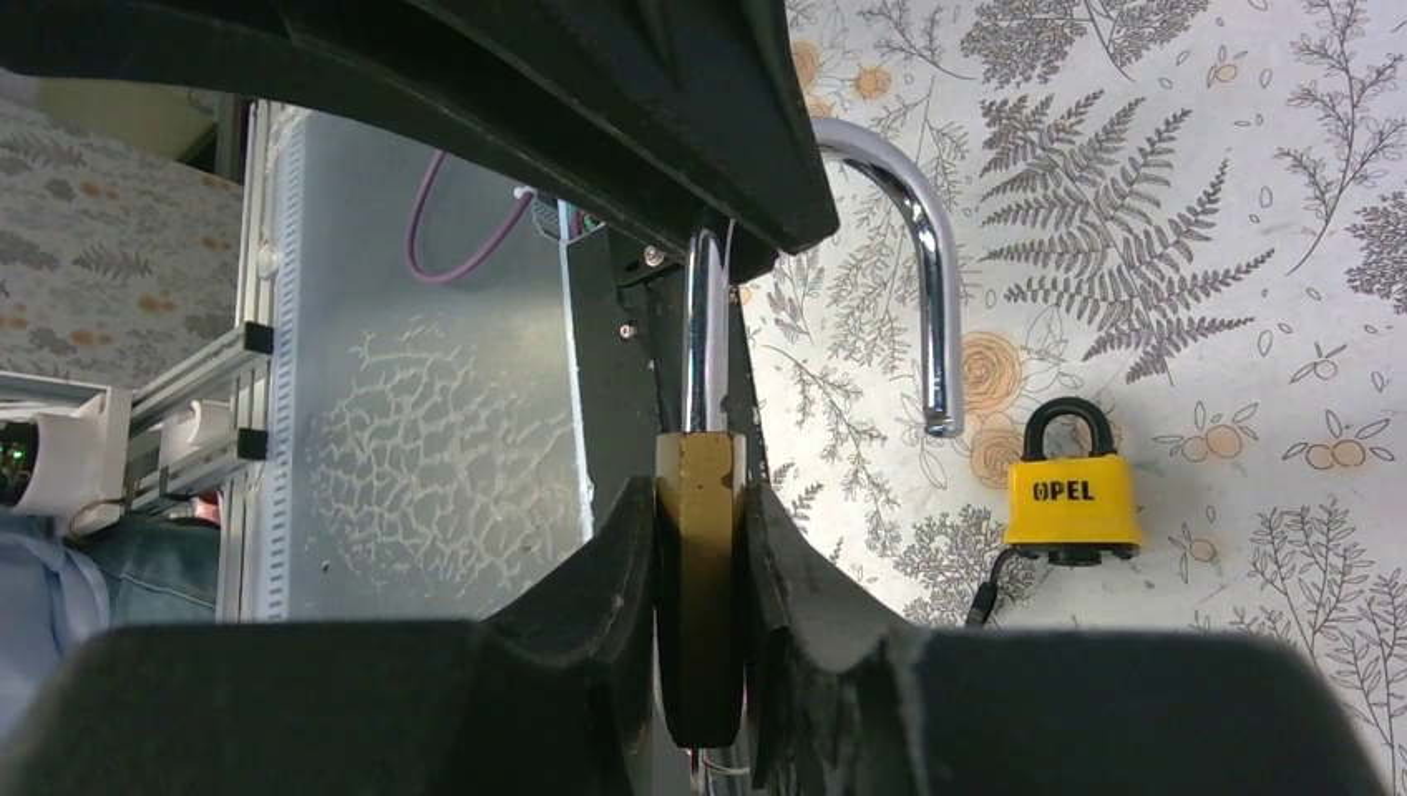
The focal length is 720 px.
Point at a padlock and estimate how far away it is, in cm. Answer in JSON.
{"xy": [1072, 523], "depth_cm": 27.3}
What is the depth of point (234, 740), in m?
0.031
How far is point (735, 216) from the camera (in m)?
0.119
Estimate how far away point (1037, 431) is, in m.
0.302
